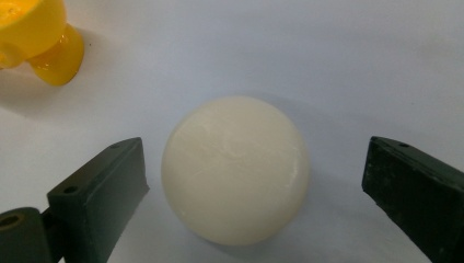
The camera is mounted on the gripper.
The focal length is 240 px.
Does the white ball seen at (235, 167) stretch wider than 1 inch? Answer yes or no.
Yes.
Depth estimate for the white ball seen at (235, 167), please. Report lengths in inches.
About 4 inches.
